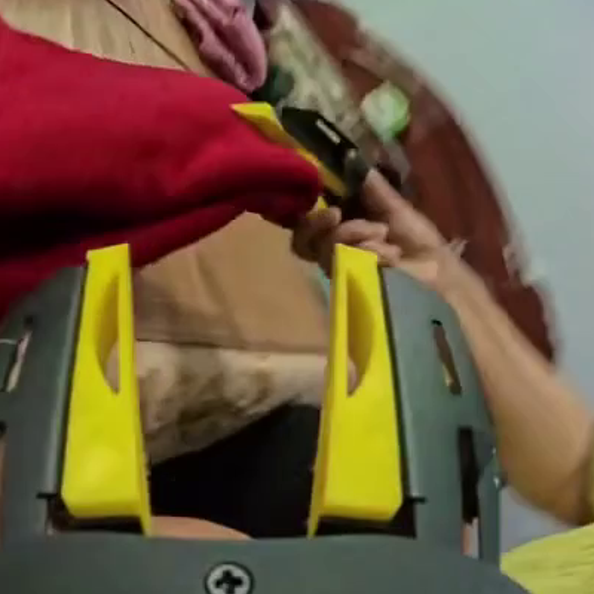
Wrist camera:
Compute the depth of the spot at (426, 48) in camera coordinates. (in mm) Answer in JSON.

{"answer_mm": 2113}

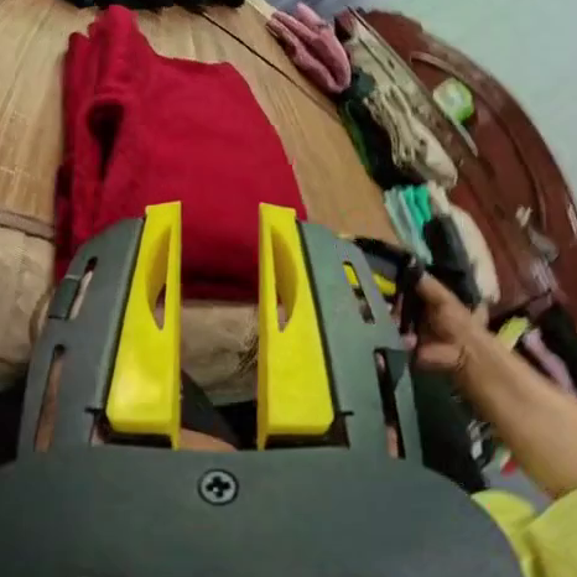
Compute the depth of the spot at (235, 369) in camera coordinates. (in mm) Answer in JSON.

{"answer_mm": 478}

